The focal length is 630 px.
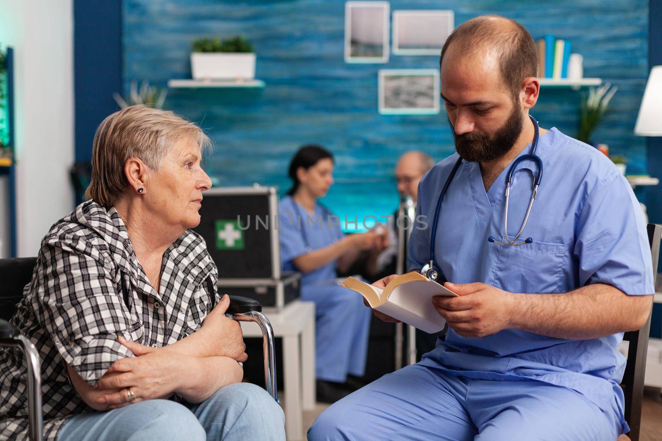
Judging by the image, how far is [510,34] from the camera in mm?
1322

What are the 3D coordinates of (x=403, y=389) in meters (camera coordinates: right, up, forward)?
(0.16, -0.37, 1.37)

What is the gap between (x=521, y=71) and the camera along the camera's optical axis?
1.33m

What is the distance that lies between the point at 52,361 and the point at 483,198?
96 cm

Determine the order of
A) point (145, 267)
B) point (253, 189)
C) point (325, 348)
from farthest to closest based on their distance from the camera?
point (325, 348) > point (253, 189) > point (145, 267)

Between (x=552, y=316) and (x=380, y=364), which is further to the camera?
(x=380, y=364)

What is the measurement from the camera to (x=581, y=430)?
1152 mm

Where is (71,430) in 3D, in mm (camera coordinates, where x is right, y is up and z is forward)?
(-492, -399, 1196)

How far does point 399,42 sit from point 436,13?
0.91 feet

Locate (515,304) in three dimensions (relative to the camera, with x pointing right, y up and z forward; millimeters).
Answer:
(346, -157, 1181)

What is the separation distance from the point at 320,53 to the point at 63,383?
297 centimetres

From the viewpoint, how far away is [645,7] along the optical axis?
372cm

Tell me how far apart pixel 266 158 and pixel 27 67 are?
1404mm

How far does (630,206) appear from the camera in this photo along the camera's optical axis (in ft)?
4.16

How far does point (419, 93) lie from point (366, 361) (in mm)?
1634

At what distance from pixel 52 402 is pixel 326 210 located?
2.31 m

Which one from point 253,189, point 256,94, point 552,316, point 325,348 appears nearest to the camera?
point 552,316

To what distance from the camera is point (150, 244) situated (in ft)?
4.66

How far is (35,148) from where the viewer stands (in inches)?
131

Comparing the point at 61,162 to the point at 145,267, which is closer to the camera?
the point at 145,267

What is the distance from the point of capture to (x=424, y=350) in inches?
109

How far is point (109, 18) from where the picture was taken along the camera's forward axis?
3879 mm

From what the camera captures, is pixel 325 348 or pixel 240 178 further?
pixel 240 178
